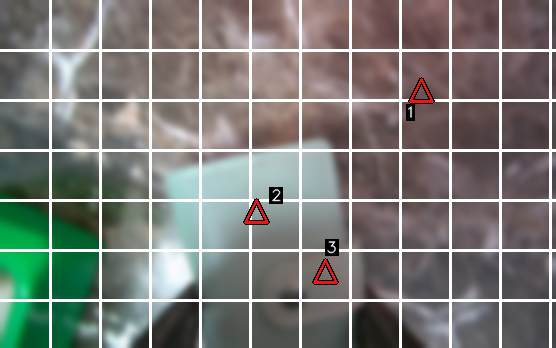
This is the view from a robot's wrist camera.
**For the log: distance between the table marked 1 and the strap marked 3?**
9.5 cm

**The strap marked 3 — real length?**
4.3 cm

